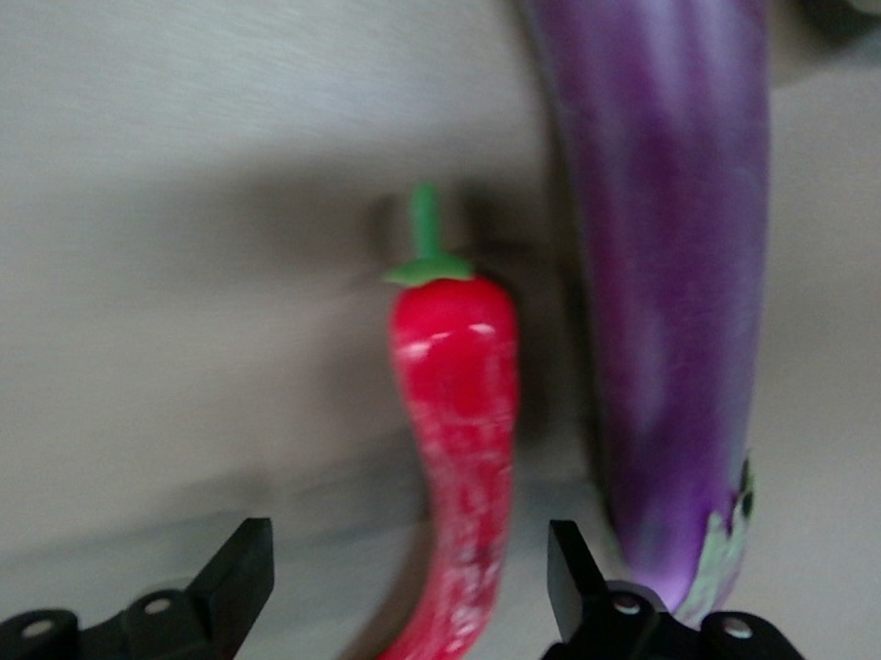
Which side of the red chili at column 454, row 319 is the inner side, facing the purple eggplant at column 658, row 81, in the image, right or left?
Right
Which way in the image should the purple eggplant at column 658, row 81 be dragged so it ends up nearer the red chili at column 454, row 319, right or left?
Left
